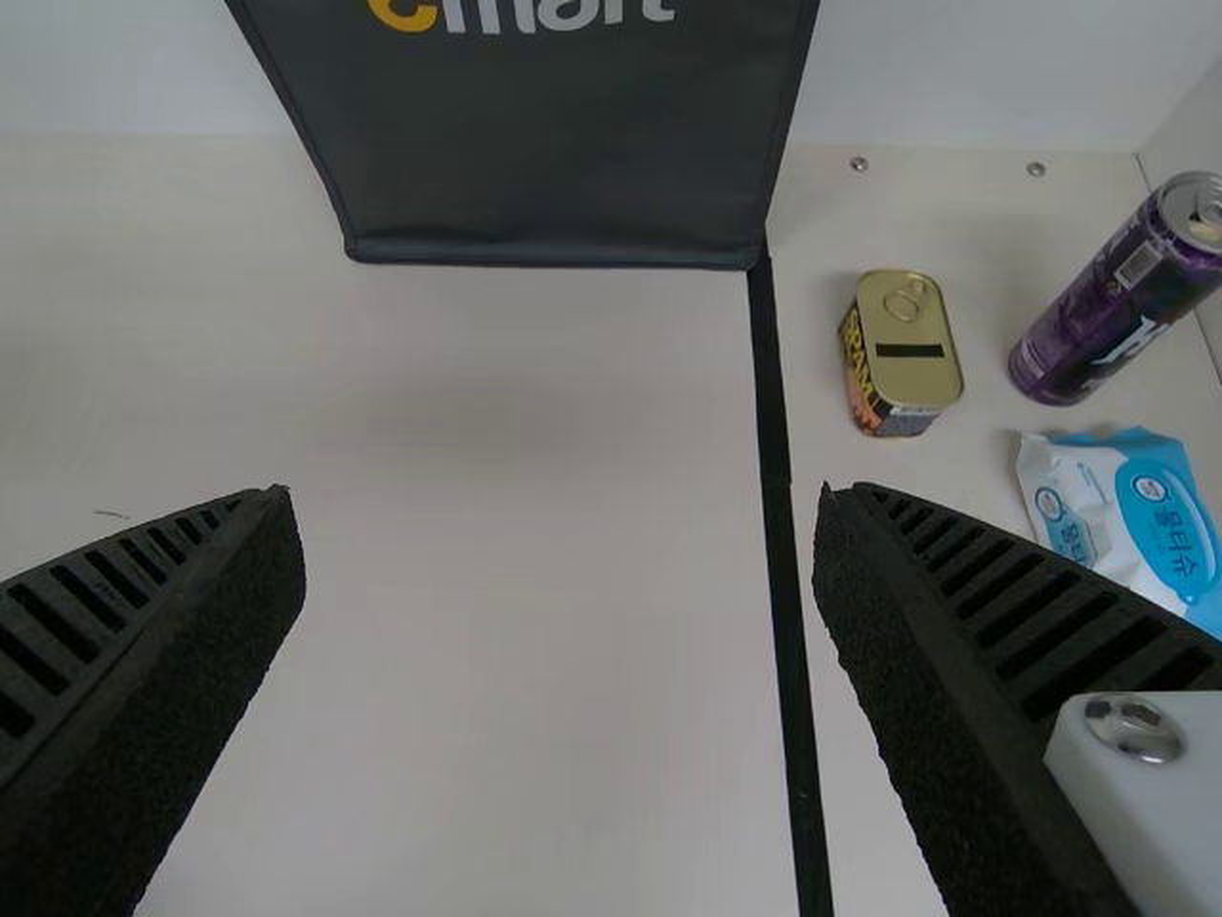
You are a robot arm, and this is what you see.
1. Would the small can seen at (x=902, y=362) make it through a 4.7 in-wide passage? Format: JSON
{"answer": true}
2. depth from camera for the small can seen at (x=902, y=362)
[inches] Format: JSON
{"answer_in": 18.0}
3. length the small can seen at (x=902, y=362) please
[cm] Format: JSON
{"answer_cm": 10.7}
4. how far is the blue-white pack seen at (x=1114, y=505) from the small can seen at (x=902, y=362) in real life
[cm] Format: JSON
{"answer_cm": 14.0}
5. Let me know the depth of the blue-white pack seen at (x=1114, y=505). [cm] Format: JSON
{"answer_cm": 41.2}
